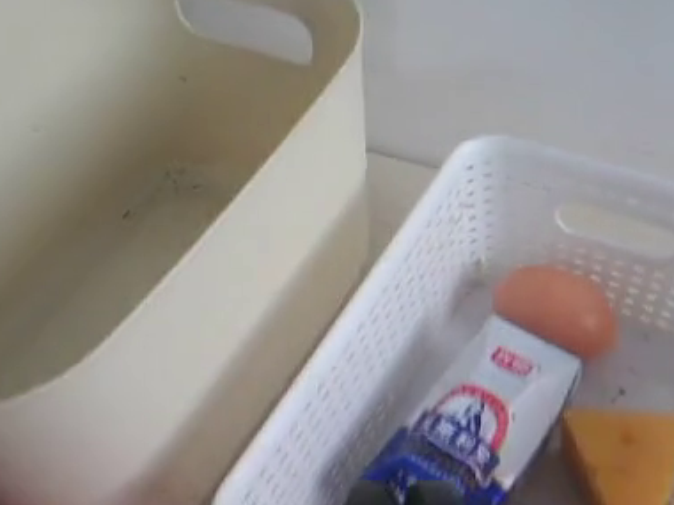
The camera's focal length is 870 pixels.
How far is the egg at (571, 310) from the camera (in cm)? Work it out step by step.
Actual size ≈ 5.5 cm
Edges: (506, 278), (617, 334)
Size in pixels = sqrt((617 - 506)^2 + (334 - 278)^2) = 124 px
Depth = focal length * actual size / size in pixels = 870 * 5.5 / 124 = 38.6 cm
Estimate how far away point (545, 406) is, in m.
0.347
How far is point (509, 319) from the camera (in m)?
0.387
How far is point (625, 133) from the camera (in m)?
0.429
